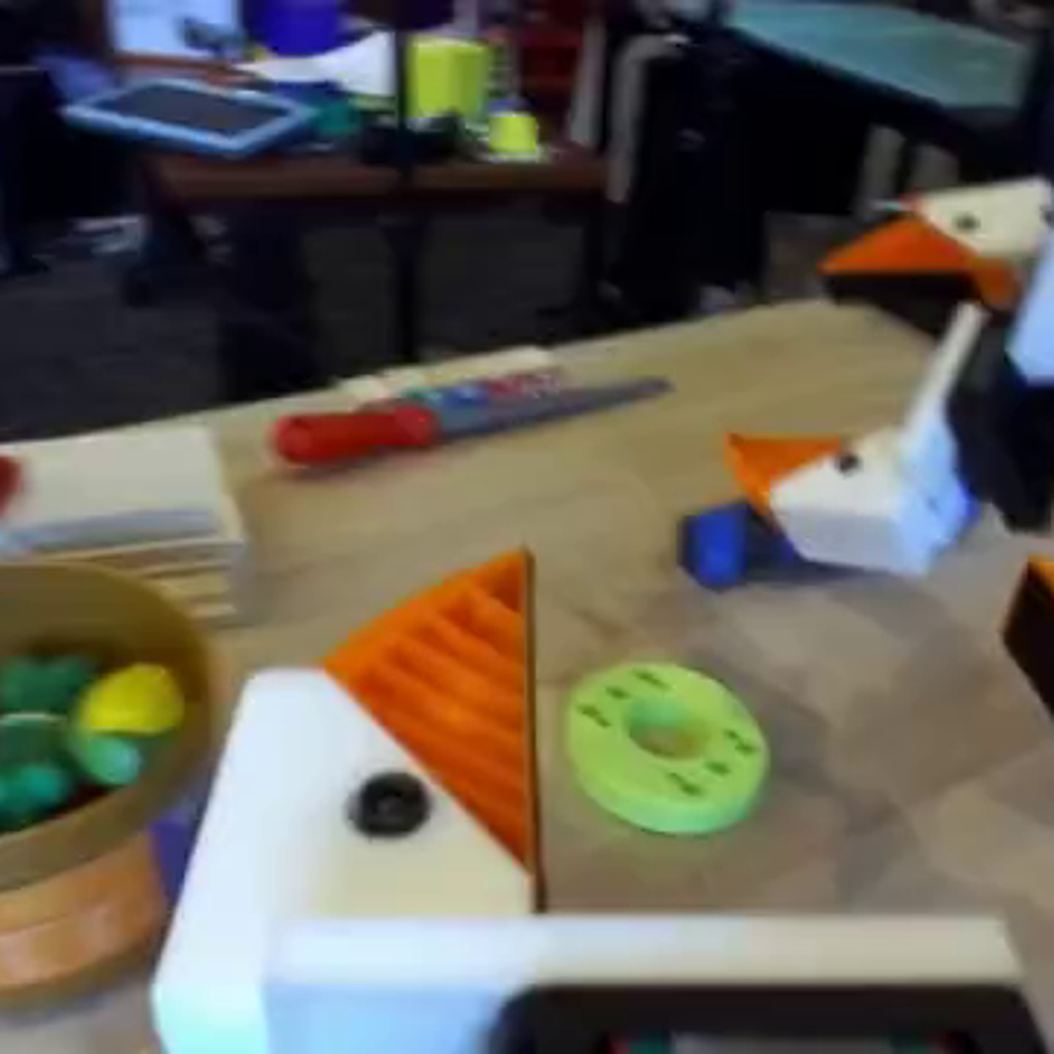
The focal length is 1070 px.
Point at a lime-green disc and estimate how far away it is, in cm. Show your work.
Pixel: (668, 750)
Endpoints: (566, 749), (768, 749)
Span in pixels = 768 - 566 = 202 px
Physical span ≈ 8.4 cm
Distance = focal length * physical span / span in pixels = 1070 * 8.4 / 202 = 44.5 cm
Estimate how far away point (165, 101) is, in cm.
153.3
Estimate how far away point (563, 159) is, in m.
1.667
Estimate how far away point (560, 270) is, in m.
3.486
